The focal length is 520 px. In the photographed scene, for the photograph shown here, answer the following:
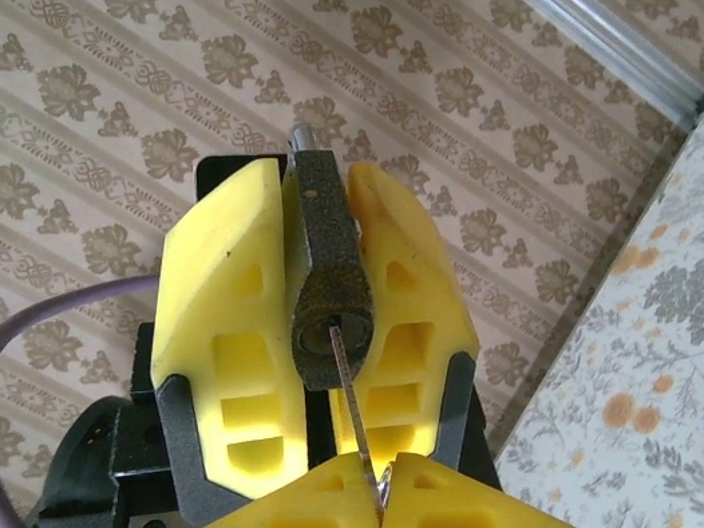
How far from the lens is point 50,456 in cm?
67.5

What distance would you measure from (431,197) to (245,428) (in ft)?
2.145

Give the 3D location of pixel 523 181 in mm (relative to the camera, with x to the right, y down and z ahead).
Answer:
(246, -118, 741)

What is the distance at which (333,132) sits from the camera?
27.66 inches

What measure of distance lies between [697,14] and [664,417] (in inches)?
19.45

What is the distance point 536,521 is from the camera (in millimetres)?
66

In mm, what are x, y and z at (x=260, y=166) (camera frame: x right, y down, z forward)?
(-15, -16, 89)

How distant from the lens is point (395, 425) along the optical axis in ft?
0.330

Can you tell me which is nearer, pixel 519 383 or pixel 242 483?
pixel 242 483

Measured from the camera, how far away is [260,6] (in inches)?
26.78

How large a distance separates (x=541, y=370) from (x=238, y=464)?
738 mm

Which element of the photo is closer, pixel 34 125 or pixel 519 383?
pixel 34 125

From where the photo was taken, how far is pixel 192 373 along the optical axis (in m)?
0.089

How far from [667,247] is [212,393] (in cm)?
65.0

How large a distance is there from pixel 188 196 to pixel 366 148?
0.241 m

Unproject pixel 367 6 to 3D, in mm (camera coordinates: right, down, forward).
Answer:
(21, -340, 698)

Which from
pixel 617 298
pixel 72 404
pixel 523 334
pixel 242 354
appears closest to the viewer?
pixel 242 354

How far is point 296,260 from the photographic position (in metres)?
0.081

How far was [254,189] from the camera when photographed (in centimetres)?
8.6

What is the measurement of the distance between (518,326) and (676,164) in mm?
302

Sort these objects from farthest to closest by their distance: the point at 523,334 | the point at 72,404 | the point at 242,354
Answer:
the point at 523,334 → the point at 72,404 → the point at 242,354

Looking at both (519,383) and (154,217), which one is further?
(519,383)

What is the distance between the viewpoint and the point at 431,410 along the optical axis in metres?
0.101
